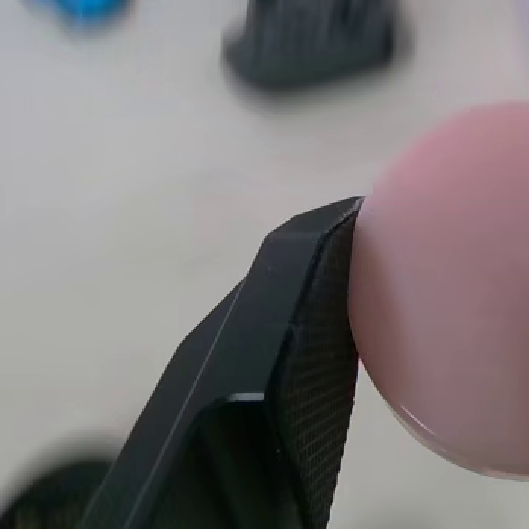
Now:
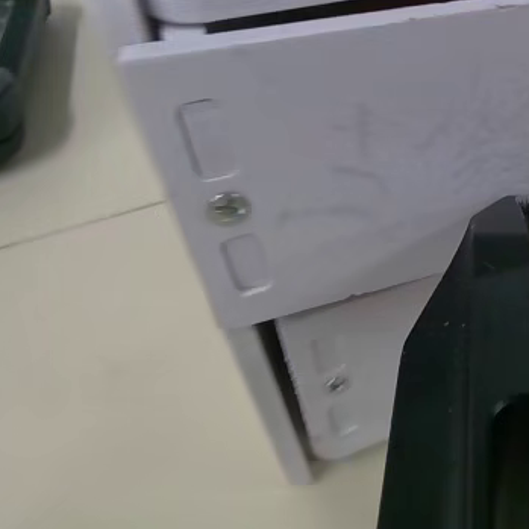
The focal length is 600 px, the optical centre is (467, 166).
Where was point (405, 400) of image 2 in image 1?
on the gripper
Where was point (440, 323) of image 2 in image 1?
on the gripper
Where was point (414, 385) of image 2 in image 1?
on the gripper
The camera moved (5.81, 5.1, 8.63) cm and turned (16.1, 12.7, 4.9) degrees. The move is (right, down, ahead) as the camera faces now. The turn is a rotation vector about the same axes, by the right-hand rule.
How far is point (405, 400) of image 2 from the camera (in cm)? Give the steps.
Same point in image 1: it moves with the camera, so can't triangulate
Depth ≈ 6.0 cm
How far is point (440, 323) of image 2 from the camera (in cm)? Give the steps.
Same point in image 1: it moves with the camera, so can't triangulate
Depth ≈ 6.9 cm
